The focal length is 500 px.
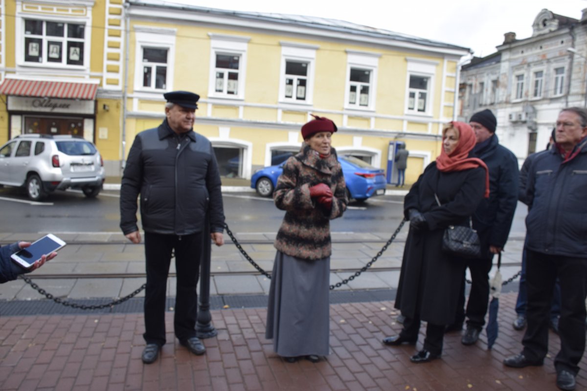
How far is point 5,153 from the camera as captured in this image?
13867 mm

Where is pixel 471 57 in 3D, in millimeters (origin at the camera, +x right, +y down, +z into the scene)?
(8615, -6695, 24172)

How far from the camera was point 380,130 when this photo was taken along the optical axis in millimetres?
22672

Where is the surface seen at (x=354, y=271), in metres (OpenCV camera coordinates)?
(0.83, 1.04, 6.84)

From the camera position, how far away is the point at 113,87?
1961 cm

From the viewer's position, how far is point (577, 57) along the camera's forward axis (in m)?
31.9

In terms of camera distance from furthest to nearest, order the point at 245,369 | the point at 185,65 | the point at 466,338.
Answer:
the point at 185,65 > the point at 466,338 > the point at 245,369

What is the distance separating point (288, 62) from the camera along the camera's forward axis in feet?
70.2

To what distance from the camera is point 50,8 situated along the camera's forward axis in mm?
18938

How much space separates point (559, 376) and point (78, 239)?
6.99m

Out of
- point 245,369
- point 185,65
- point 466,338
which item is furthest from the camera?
point 185,65

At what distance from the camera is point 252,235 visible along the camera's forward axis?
9172mm

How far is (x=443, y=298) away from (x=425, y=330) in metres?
0.79

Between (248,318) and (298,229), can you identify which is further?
(248,318)

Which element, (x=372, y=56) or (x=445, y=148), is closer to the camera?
(x=445, y=148)

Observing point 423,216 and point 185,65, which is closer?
point 423,216

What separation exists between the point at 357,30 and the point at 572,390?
2004 cm

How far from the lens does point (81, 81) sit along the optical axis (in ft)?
63.5

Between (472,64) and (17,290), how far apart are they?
44.4 metres

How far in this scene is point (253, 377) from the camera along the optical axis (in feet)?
12.1

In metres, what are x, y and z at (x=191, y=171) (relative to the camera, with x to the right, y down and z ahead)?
(-0.79, -0.18, 3.84)

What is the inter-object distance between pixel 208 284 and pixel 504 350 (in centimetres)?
268

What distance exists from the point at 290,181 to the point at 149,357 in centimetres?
173
